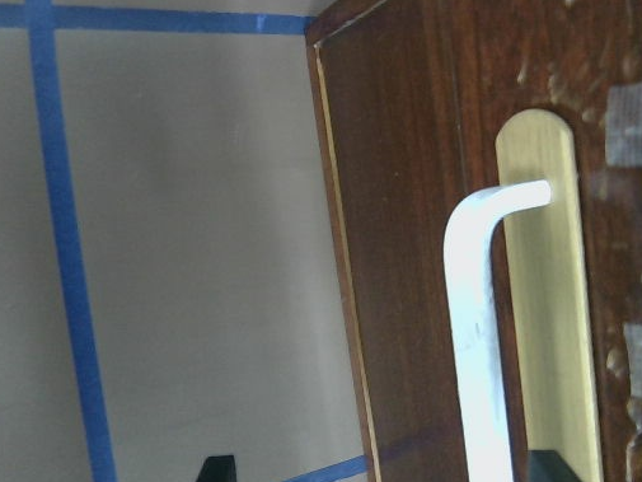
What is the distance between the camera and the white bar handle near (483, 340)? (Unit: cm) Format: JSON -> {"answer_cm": 16.6}
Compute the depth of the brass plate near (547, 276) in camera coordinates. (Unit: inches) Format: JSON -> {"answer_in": 6.9}
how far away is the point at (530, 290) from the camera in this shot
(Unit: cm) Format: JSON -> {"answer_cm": 18.3}
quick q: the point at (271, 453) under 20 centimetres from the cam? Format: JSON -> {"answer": false}
